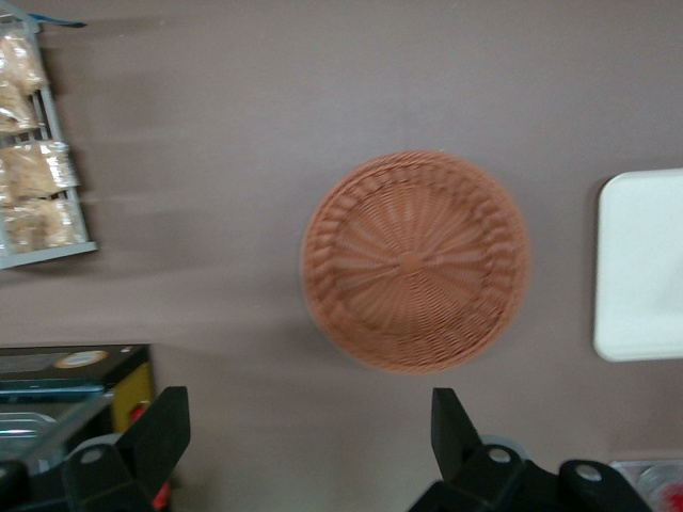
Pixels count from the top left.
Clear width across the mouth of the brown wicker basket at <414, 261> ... 27 cm
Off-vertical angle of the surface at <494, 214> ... 27 degrees
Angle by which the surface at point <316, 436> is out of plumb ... 90 degrees
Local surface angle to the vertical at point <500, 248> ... 31 degrees
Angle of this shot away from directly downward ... 9 degrees
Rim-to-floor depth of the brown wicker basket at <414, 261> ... 5 cm
